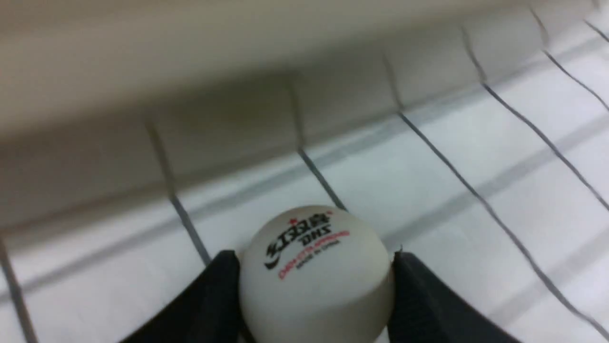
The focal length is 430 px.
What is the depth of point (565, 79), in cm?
21.9
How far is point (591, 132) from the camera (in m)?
0.199
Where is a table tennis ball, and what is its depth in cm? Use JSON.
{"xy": [316, 279], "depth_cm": 9.1}
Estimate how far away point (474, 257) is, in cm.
14.4
